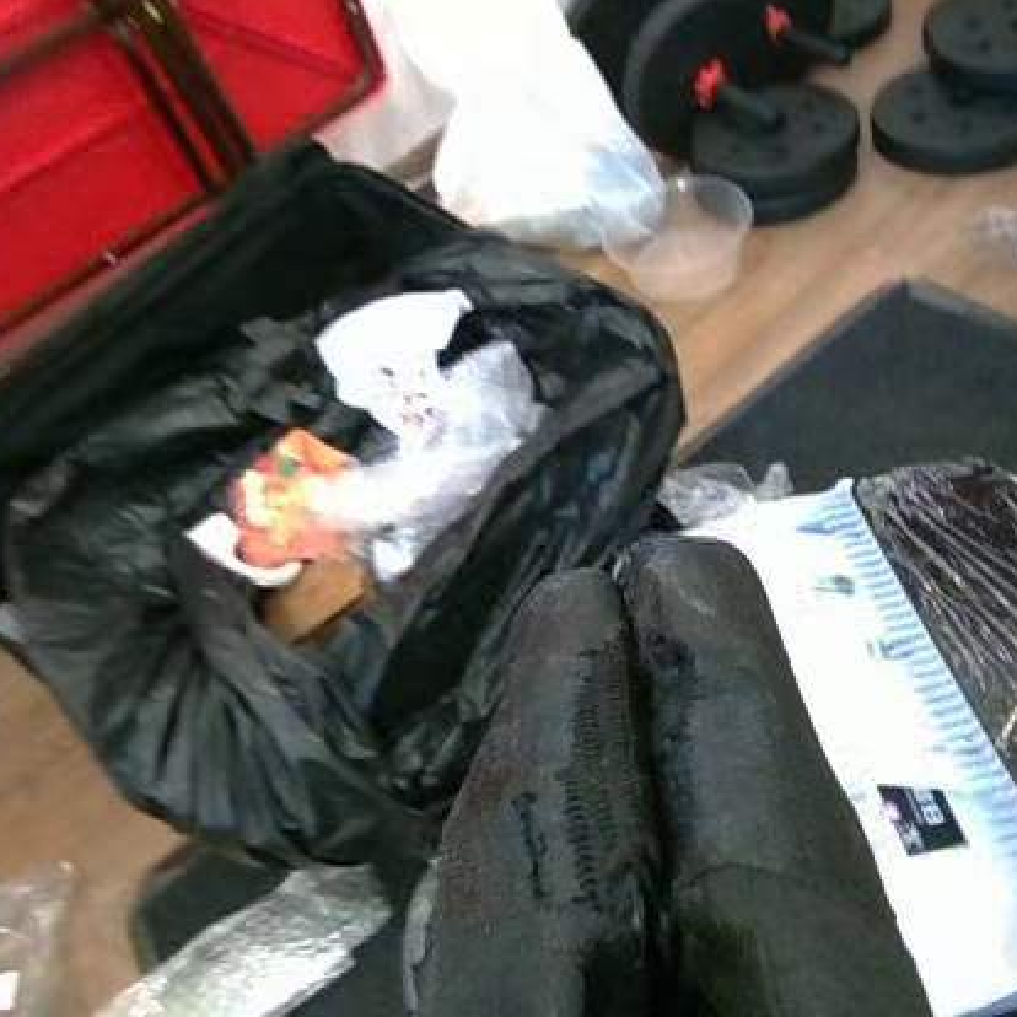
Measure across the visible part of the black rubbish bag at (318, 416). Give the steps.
True size ≈ 49.9 cm
Edges: (96, 751), (451, 217)
Size in pixels = √((451 - 96)² + (751 - 217)²) = 641 px
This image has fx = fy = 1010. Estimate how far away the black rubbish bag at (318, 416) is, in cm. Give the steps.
Depth = focal length · true size / size in pixels = 1010 · 49.9 / 641 = 78.6 cm
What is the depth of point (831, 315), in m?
1.06
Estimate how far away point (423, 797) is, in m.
0.68
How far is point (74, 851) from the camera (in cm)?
85.4
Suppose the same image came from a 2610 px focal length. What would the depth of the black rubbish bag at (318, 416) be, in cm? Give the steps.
Depth = focal length · true size / size in pixels = 2610 · 49.9 / 641 = 203.2 cm
